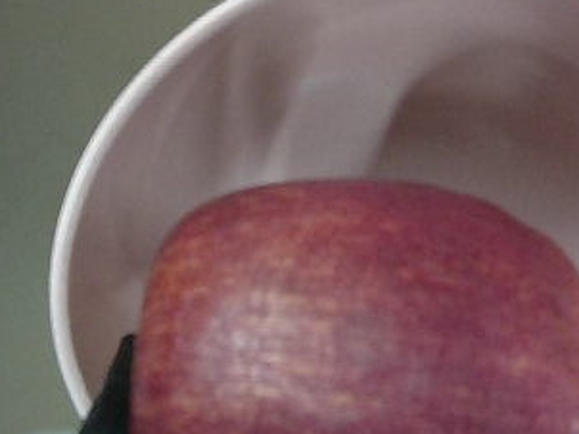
### I'd like the distance from the camera to the point at (277, 129). Use centimeters.
Looks like 19.4 centimetres.

### In this image, is the point at (252, 409) over 5 centimetres away from the camera?
Yes

### Measure the straight-line distance from the point at (547, 212) to the point at (114, 331). Use centimeters.
9.8 centimetres

### Work out how far the point at (547, 212) is from the camera's viewpoint. Use centimeters.
Estimated at 20.1 centimetres.

